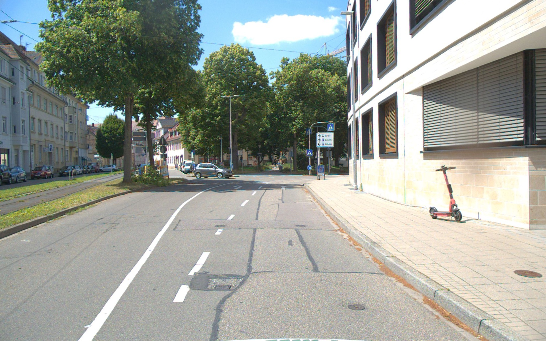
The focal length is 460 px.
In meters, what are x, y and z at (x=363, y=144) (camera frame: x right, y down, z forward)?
(4.45, -1.24, 22.75)

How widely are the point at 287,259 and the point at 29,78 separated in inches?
2631

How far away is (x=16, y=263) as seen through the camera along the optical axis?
772cm

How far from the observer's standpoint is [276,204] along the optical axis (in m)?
17.8

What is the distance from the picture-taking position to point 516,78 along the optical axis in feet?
30.4

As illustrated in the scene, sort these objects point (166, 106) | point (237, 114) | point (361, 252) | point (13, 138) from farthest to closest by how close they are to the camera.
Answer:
point (237, 114) → point (13, 138) → point (166, 106) → point (361, 252)

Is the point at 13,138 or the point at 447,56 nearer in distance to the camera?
the point at 447,56

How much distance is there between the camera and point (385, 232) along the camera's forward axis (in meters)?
9.24

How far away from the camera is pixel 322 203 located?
17.8 metres

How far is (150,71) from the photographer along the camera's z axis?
95.3 feet

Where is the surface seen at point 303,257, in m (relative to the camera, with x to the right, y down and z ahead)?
(0.51, 1.37, 7.59)

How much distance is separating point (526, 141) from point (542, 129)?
338 mm

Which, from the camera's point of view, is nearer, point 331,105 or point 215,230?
point 215,230

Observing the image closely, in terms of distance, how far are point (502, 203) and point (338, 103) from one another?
64112 millimetres

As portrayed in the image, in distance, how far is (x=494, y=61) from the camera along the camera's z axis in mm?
10015

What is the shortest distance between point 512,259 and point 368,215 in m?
6.06

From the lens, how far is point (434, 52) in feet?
38.9

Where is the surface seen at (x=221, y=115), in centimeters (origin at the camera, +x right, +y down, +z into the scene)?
(-690, -710, 6242)

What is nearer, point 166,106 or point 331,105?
point 166,106

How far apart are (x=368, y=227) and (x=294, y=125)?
52.3 m

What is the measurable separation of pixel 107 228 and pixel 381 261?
7.25m

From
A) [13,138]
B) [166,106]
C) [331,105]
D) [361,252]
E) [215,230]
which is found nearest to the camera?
[361,252]

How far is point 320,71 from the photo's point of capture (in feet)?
205
